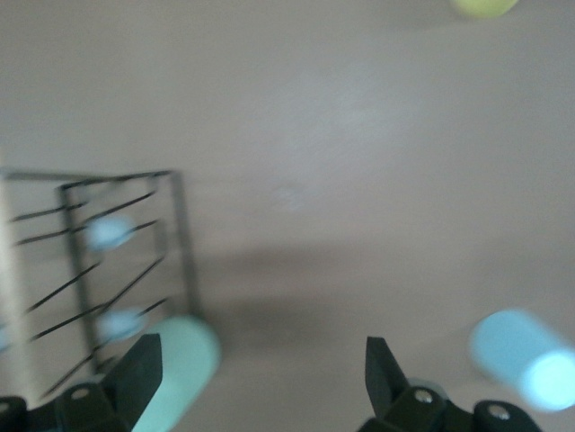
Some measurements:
- Sweeping the gripper from the image's right edge toward its left edge, which object does it meet first, the green cup located at column 180, row 369 or the blue cup located at column 526, row 361?
- the blue cup
- Does a push to the left in the image carry the blue cup located at column 526, row 361 away from or toward the green cup located at column 180, row 369?
- toward
- To set a sponge in the same half of the image as the part of the rack located at column 108, row 261, should the robot put it in the right or left half?
- left
